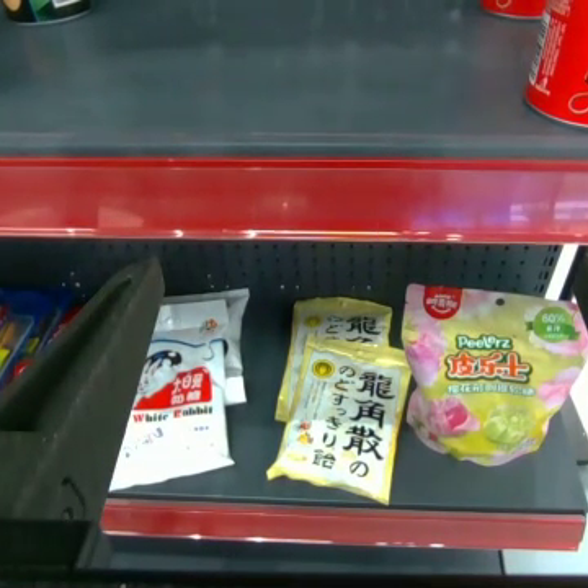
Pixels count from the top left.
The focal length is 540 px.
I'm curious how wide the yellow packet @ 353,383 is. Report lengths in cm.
12.1 cm

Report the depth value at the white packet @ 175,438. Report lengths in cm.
59.9 cm

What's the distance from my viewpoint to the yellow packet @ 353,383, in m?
0.647 m

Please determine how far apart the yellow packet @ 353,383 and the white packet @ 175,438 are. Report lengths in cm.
21.3 cm

